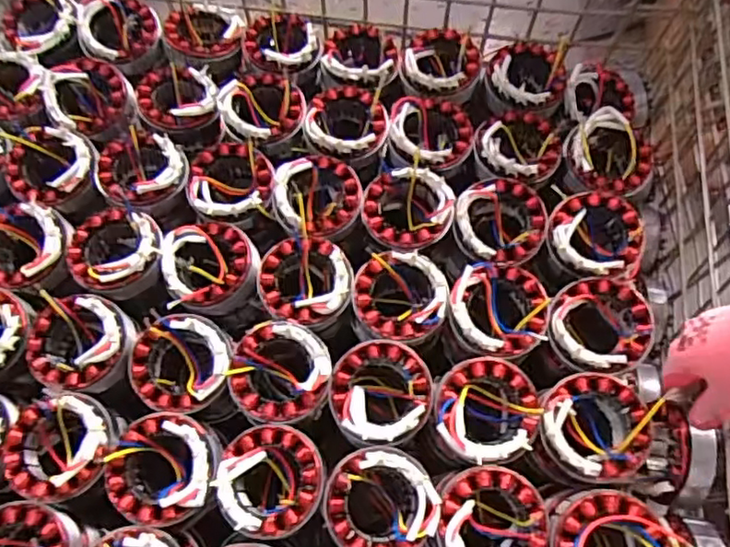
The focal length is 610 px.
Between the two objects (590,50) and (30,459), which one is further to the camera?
(590,50)

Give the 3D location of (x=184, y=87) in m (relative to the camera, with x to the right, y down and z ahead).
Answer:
(-0.197, -0.204, 0.669)

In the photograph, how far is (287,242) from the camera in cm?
57.4

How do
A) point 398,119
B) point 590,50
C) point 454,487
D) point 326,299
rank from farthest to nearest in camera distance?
point 590,50 > point 398,119 > point 326,299 > point 454,487

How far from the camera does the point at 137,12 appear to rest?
68.9 cm

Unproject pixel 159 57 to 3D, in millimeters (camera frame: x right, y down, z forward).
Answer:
(-233, -245, 695)

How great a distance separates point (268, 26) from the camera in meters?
0.693

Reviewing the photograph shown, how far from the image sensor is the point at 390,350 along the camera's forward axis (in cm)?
52.6

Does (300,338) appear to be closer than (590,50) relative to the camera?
Yes

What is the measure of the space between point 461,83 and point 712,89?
0.263m

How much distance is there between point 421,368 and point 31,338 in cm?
34.6

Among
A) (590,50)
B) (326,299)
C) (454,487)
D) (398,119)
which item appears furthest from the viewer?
(590,50)

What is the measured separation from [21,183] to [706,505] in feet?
2.243

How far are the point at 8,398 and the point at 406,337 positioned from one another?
1.184ft

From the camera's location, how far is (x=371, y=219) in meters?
0.587

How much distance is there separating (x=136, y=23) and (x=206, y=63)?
9.1 centimetres

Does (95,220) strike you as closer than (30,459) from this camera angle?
No

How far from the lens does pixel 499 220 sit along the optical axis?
612 millimetres

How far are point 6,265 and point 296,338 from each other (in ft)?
1.018

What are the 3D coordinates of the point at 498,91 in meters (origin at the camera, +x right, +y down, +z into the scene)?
(0.139, -0.190, 0.638)

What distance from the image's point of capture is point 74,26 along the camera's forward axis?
26.88 inches

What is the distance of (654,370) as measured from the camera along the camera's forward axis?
0.604 meters

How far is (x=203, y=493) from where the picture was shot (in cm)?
47.9
